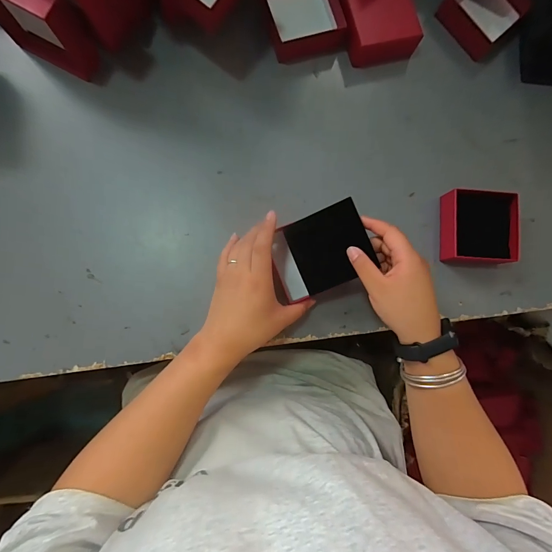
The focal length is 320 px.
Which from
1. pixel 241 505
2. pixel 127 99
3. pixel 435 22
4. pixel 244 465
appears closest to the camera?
pixel 241 505

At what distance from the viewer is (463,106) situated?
0.45m

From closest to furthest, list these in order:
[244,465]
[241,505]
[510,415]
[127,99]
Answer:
1. [241,505]
2. [244,465]
3. [127,99]
4. [510,415]

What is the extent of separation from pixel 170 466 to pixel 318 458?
0.16 meters

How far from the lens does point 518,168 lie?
0.46 m

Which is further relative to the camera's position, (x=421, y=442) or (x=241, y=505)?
(x=421, y=442)

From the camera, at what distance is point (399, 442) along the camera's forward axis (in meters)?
0.42

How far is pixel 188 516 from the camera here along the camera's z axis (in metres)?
0.22

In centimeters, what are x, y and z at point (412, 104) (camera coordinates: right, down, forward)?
(18.8, -23.4, 44.0)

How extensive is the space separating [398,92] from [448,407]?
40.1 centimetres

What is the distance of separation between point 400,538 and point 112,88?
1.710 feet

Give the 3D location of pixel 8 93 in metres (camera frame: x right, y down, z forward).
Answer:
(-0.308, -0.210, 0.393)

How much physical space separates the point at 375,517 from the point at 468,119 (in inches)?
19.43

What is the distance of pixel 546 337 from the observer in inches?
24.99

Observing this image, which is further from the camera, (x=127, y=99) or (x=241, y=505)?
(x=127, y=99)

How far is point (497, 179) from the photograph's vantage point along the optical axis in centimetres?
45.6

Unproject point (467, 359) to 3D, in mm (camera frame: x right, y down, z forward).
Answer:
(474, 206, 777)

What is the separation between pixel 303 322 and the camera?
397 mm

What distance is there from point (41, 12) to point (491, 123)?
540mm

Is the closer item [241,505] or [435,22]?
[241,505]

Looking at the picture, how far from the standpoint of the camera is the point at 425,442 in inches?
12.77

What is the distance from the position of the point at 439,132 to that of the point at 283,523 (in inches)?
19.07

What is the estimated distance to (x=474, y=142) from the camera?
451 mm
